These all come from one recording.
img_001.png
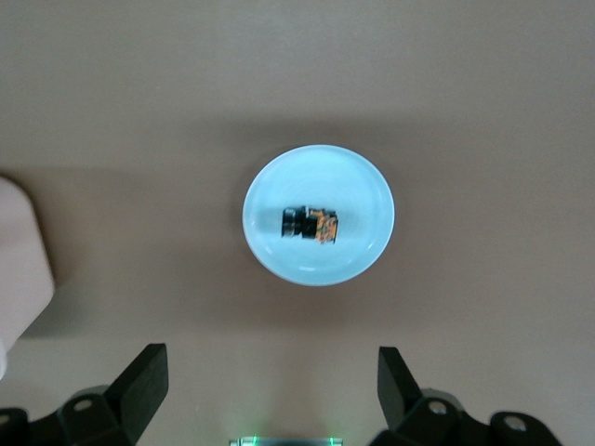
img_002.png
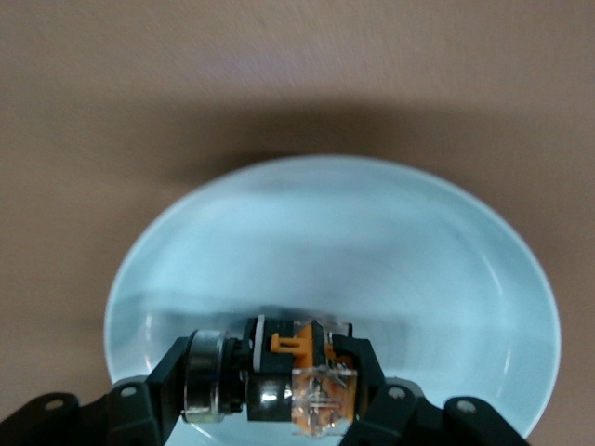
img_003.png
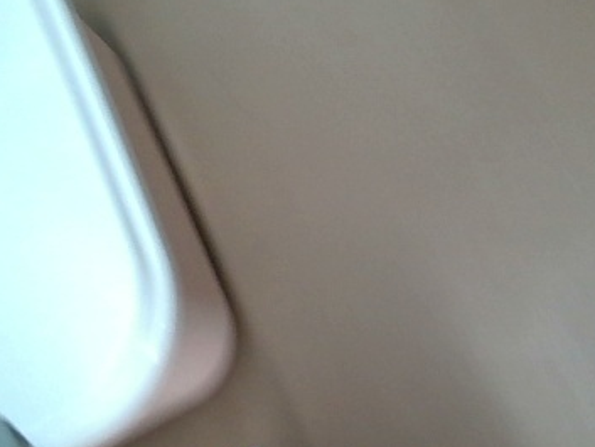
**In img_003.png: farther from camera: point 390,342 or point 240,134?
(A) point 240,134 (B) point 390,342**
(A)

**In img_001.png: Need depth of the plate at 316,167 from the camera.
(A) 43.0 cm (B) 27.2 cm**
(A)

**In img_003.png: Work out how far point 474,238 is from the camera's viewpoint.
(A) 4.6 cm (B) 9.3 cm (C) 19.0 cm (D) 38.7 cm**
(D)

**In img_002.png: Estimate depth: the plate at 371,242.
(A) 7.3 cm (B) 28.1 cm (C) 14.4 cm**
(C)

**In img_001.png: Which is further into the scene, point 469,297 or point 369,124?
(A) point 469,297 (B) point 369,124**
(A)

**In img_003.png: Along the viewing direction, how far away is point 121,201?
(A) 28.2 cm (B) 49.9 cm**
(A)

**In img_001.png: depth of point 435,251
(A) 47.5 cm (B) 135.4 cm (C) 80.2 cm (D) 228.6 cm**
(A)

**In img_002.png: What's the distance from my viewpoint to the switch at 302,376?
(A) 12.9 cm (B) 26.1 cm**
(A)

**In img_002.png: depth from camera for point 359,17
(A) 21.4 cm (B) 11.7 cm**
(B)

